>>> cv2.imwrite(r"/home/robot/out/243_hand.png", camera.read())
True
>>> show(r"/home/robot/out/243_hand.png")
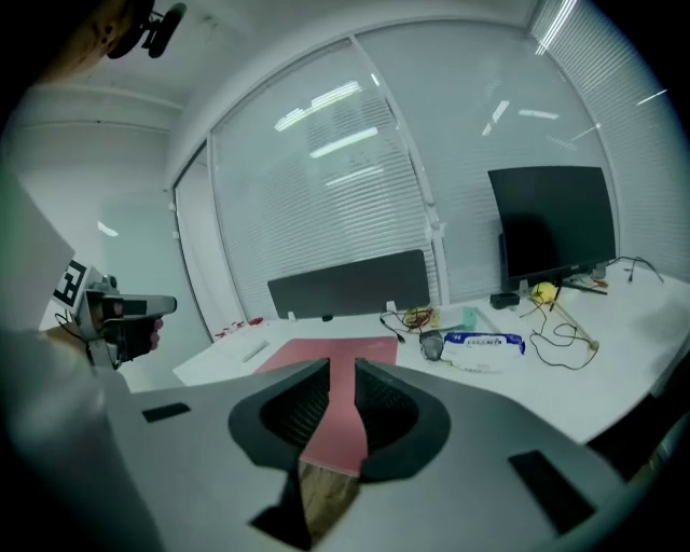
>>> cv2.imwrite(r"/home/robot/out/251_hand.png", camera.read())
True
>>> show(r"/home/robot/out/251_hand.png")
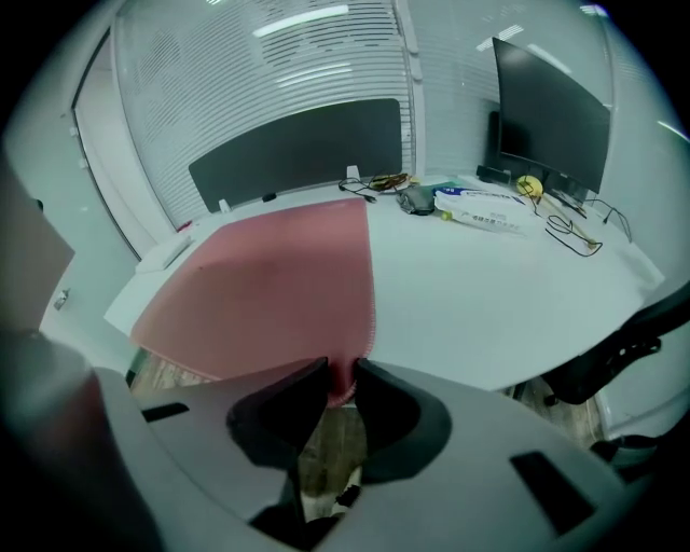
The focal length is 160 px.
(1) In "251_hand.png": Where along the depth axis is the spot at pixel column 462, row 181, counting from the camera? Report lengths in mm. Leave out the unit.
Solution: 331
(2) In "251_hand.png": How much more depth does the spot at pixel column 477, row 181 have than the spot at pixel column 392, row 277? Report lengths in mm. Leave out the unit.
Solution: 156
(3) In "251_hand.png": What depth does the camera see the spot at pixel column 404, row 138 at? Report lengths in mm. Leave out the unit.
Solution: 396
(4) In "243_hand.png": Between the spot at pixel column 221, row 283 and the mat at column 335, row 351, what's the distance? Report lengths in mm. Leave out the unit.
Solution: 2093
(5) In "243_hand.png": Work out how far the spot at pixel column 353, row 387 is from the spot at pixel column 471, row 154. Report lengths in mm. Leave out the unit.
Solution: 885
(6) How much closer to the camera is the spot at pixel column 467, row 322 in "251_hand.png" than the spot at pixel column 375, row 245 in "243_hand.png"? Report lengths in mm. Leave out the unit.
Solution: 545
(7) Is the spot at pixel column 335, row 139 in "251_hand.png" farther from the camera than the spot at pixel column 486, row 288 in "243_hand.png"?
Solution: No.
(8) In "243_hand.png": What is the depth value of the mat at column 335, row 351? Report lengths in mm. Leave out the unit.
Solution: 503
